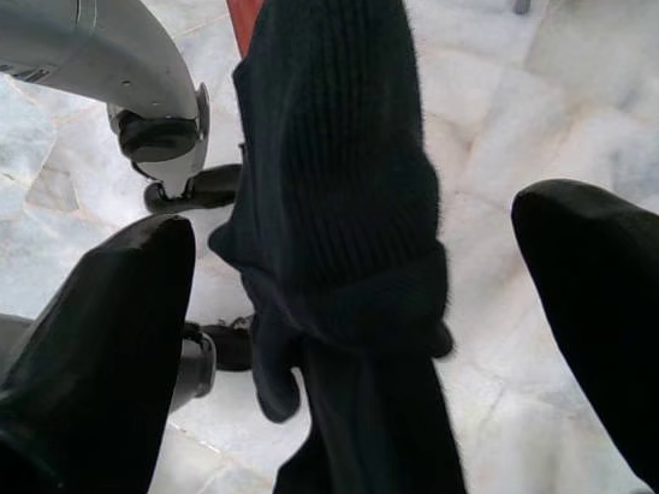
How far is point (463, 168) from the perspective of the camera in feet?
2.789

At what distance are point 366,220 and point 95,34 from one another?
0.306 meters

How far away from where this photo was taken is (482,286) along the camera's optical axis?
2.660 ft

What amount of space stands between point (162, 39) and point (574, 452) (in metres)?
0.800

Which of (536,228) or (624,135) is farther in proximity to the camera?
(624,135)

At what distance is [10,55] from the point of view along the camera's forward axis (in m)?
0.276

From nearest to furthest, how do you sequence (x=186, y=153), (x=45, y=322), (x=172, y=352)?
(x=45, y=322) < (x=172, y=352) < (x=186, y=153)

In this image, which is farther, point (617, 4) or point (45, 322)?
point (617, 4)

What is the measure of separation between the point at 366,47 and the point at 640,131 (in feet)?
3.275

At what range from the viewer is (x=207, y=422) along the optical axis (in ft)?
2.459

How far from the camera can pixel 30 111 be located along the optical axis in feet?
2.781

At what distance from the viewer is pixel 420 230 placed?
6.9 cm

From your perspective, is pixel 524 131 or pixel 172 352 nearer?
pixel 172 352

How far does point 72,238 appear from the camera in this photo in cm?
80.2

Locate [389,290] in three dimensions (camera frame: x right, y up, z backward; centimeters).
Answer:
(0.8, -0.6, -6.9)

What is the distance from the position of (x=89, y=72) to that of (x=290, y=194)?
31.8 cm

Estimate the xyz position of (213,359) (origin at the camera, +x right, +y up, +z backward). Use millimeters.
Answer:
(-112, -109, -466)

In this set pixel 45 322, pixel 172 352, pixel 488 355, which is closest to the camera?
pixel 45 322

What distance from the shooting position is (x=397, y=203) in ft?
0.224

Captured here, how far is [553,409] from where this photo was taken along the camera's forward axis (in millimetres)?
776

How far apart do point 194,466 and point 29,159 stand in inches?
23.32

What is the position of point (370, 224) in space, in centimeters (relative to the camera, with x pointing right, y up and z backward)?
(0.6, 0.3, -6.8)
